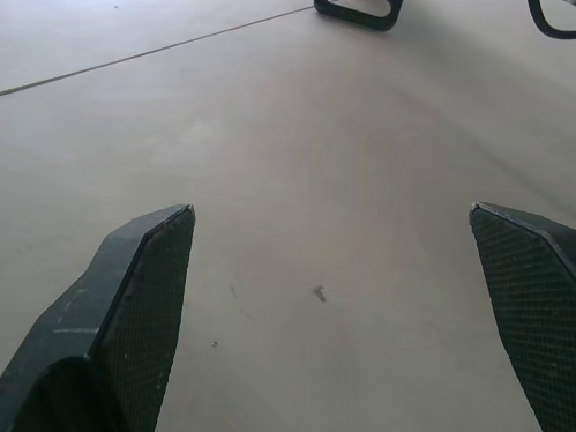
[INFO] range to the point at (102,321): 61 millimetres
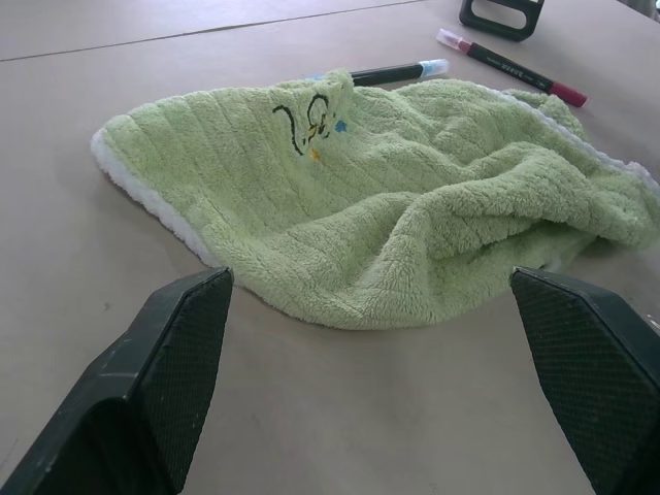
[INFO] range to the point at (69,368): 141 millimetres
